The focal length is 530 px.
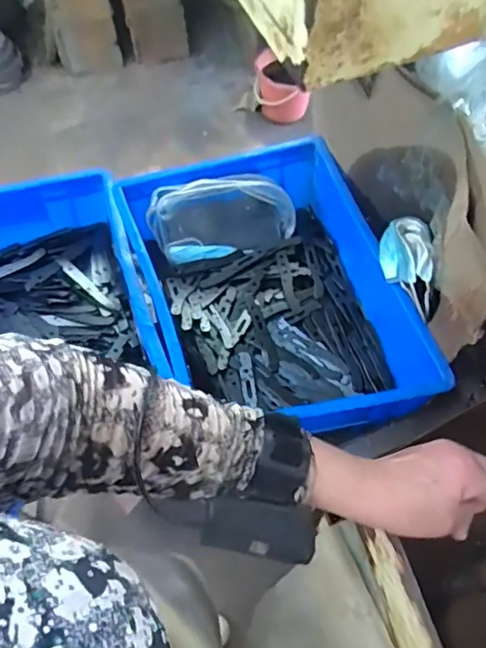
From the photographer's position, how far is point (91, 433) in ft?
0.98

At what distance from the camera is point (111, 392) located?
0.994 ft

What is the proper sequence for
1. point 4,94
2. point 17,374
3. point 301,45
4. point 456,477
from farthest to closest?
point 4,94 → point 301,45 → point 456,477 → point 17,374

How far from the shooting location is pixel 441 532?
0.35 m

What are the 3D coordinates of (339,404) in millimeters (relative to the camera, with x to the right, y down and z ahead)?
(105, 88, 564)

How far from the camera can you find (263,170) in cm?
79.0

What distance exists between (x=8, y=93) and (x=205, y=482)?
2137 millimetres

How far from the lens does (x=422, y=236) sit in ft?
2.06

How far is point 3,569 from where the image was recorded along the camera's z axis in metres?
0.18

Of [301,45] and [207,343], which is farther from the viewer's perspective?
[207,343]

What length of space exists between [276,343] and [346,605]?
0.34 meters

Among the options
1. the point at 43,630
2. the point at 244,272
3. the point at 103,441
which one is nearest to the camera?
the point at 43,630

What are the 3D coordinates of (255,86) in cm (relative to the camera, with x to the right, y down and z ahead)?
(5.0, -85.4, 201.7)

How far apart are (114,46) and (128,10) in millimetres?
132

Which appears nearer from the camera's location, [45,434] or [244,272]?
[45,434]

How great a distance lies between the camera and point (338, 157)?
2.471 ft

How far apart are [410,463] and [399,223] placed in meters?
0.35

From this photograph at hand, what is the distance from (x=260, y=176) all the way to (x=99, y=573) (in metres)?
0.66

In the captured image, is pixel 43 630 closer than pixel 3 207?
Yes

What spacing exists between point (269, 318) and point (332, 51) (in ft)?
1.25

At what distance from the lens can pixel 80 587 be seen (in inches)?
7.71

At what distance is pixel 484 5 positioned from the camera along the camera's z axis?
42.1cm

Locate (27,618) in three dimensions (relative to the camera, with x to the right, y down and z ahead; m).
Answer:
(-0.074, 0.101, 0.175)
